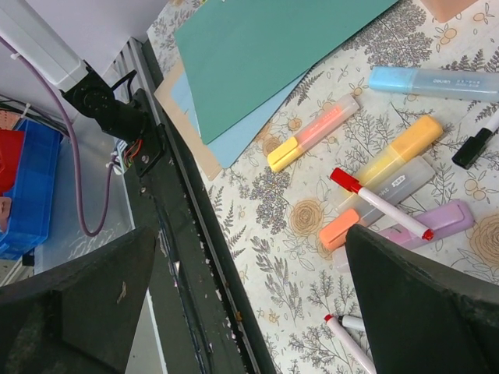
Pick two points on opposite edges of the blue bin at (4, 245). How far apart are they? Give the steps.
True size ≈ 34.9 cm
Opposite edges: (9, 259), (39, 124)
Size in pixels = √((39 − 9)² + (259 − 124)²) = 138 px
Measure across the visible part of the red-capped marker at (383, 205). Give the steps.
True size ≈ 10.3 cm
Opposite edges: (333, 172), (432, 238)
Size in pixels = √((432 − 333)² + (238 − 172)²) = 119 px
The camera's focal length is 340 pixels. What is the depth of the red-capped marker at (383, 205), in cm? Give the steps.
Depth = focal length × true size ÷ size in pixels = 340 × 10.3 ÷ 119 = 29.4 cm
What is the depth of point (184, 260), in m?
0.465
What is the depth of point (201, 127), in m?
0.508
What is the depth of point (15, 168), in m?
0.799
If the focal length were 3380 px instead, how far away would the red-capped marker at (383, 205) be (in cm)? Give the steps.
Depth = focal length × true size ÷ size in pixels = 3380 × 10.3 ÷ 119 = 292.6 cm
